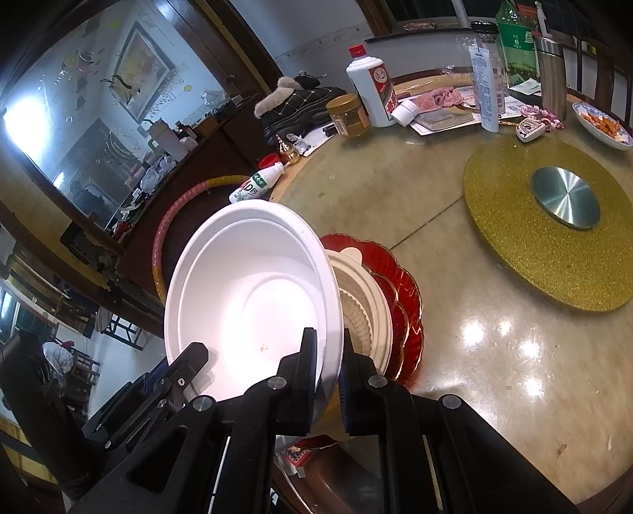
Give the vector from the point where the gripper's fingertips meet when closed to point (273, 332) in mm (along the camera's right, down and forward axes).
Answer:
(-37, 7, 42)

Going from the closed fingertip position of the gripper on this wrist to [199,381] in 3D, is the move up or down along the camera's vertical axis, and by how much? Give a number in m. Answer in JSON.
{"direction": "down", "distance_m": 0.047}

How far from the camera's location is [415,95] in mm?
481

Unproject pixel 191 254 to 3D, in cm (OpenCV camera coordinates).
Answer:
(-10.0, -1.3, 16.5)

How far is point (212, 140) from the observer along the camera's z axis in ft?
3.463

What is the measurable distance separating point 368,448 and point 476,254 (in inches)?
9.76

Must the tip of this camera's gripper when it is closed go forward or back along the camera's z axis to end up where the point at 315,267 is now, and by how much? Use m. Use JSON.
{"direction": "back", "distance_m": 0.025}

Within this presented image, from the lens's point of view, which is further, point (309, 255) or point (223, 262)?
point (223, 262)

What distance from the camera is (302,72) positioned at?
1.644 feet

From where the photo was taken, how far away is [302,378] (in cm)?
8.3

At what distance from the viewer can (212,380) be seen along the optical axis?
0.159m

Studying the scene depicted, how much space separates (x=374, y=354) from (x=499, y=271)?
0.198 meters

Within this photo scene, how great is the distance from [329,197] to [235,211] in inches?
11.44

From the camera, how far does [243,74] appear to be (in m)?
1.095

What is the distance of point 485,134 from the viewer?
0.314m

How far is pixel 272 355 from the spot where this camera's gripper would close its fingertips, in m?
0.058

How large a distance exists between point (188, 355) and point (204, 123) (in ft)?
4.394

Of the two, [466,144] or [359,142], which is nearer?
[466,144]

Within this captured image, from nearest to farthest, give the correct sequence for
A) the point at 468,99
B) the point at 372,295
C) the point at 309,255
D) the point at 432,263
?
the point at 309,255, the point at 372,295, the point at 432,263, the point at 468,99

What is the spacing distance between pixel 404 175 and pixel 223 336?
353mm

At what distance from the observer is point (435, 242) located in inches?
11.09

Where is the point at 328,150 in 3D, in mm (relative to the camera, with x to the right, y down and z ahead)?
(14, -278, 505)

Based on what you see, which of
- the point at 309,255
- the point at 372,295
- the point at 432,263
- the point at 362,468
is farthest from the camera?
the point at 432,263

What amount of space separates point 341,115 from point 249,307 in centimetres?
41.4

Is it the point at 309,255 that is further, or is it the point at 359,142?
the point at 359,142

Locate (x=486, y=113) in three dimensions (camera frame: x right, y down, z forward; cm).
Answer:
(28.2, -27.5, 28.2)

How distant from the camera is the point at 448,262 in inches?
10.32
